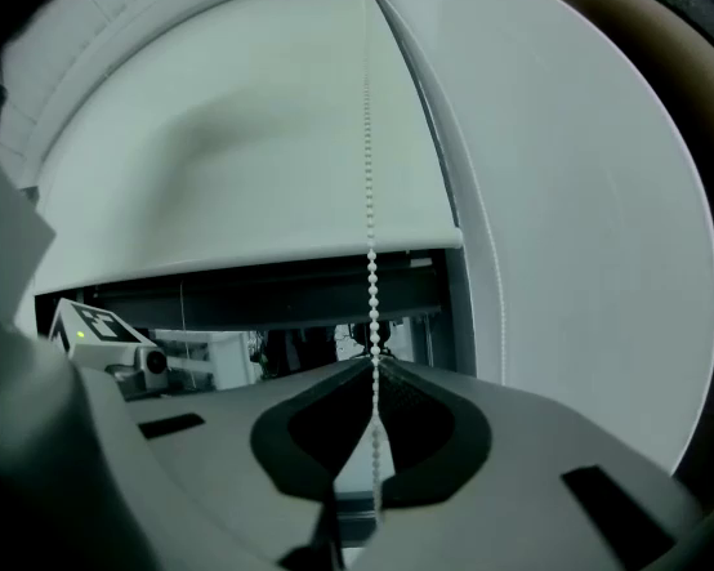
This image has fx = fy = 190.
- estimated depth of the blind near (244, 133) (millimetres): 205
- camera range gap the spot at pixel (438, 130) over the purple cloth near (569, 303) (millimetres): Not visible
